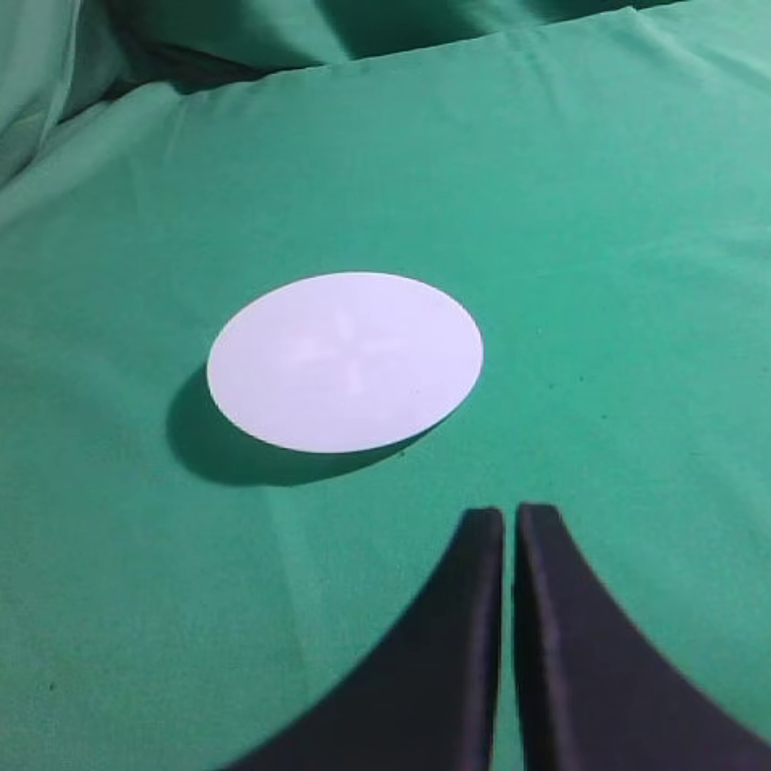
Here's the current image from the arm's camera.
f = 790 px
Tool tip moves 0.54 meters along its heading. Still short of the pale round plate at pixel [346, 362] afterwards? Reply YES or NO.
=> NO
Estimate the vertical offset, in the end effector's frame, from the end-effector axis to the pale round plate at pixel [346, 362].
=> Down by 55 millimeters
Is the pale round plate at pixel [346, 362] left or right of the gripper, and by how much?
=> Left by 71 millimeters
